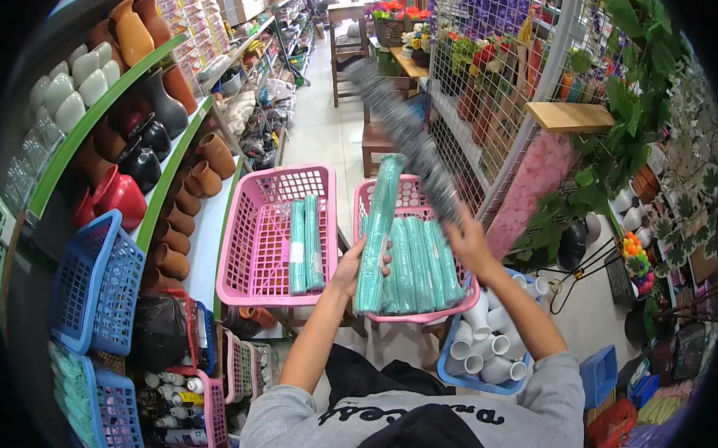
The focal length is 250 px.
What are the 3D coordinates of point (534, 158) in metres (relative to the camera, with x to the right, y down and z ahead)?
(0.480, -0.182, 0.526)

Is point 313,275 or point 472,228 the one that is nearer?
point 472,228

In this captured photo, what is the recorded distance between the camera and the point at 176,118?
0.633 meters

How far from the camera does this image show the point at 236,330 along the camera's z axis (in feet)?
3.206

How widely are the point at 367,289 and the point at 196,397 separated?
2.173 feet

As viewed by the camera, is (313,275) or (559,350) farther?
(313,275)

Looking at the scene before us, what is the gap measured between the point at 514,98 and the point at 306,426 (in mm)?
909

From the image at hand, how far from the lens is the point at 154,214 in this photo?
0.513 m

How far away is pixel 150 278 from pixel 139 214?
1.314 ft

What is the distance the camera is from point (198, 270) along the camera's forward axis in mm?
830

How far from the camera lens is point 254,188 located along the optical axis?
2.476 ft

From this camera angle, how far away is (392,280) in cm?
67.2

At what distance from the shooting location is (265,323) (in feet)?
3.670

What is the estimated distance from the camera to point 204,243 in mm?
897

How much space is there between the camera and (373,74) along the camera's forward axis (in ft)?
0.972

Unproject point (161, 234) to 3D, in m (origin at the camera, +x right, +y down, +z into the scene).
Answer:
(-0.779, 0.041, 0.731)

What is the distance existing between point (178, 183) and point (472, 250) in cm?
112.1

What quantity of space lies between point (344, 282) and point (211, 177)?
905 mm

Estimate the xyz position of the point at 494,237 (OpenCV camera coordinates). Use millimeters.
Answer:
(496, 48, 801)

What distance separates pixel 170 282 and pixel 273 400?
72.2cm
